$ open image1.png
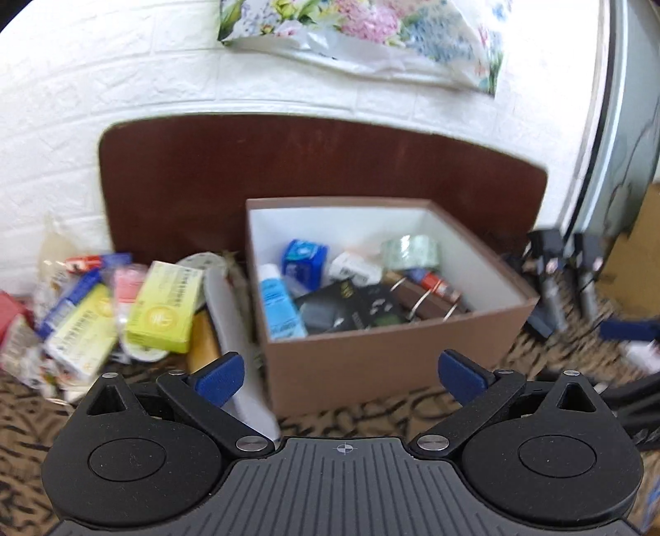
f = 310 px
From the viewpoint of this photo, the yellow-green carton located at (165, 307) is twenty-eight centimetres away.
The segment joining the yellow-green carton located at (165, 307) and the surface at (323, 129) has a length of thirty-one centimetres.
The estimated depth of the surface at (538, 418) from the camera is six centimetres.
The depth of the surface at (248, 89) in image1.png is thirty-five centimetres.
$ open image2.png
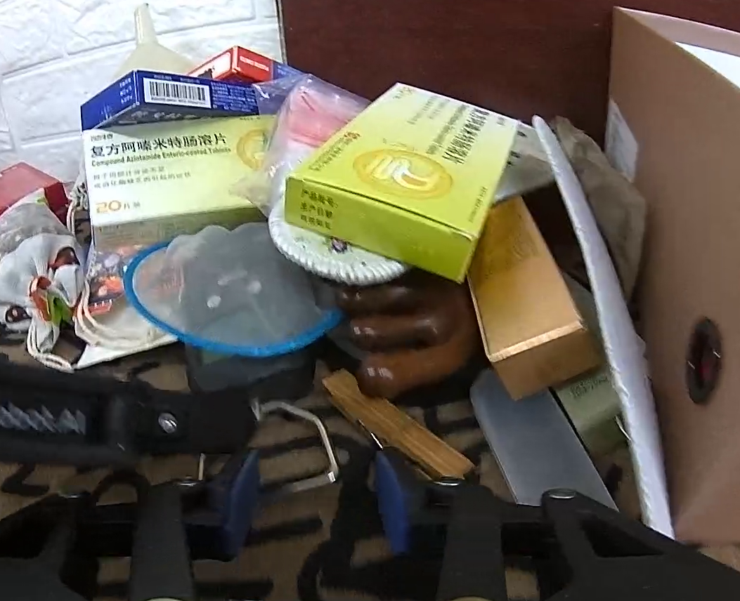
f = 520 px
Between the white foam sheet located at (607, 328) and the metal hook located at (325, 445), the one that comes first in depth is the white foam sheet.
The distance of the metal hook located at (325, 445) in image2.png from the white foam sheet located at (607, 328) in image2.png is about ten centimetres.
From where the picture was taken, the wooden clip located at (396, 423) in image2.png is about sixteen centimetres away.
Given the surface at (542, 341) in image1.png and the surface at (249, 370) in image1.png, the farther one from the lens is the surface at (542, 341) in image1.png.
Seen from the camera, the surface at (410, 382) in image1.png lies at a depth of thirty-one centimetres.
